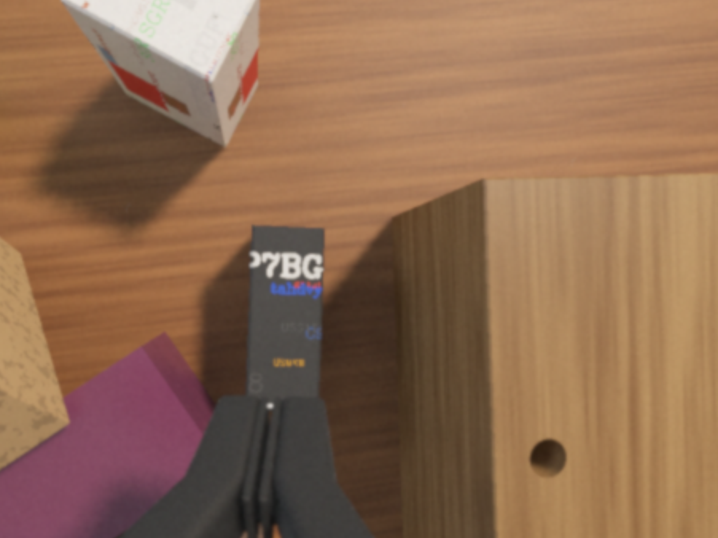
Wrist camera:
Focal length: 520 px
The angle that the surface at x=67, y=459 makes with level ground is 0 deg.
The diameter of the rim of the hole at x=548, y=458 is 0.4 in.
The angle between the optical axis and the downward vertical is 11 deg.
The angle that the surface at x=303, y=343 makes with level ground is 0 deg.
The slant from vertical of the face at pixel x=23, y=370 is 0 deg.
